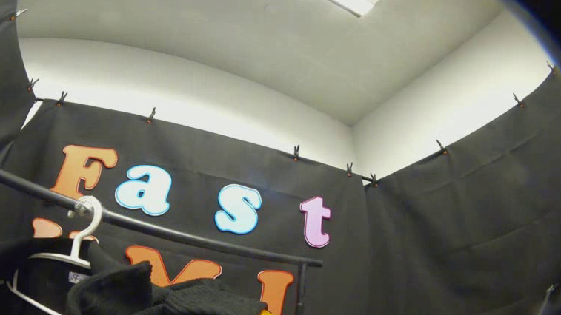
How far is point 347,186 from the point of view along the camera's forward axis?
4.189ft

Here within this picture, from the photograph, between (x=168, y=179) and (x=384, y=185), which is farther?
(x=384, y=185)

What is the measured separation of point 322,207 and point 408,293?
0.662m

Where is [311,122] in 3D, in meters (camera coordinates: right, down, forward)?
(0.294, -0.369, 2.165)

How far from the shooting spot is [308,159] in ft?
4.223

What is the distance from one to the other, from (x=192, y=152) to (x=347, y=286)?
1.034m

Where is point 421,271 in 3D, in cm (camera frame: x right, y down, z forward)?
(67.7, 53.2, 81.8)

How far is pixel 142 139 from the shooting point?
3.220ft

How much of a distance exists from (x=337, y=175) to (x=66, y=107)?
5.133ft

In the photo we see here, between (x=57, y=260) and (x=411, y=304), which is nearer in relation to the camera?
(x=57, y=260)

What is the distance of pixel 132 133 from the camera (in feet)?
3.192

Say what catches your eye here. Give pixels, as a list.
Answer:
- rail (167, 232)

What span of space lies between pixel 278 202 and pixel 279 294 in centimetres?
46.9

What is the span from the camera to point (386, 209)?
45.44 inches

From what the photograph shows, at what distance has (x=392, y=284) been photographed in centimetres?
88.4

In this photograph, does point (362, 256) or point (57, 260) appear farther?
point (362, 256)

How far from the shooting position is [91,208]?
22.8 centimetres

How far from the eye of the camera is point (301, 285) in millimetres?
422
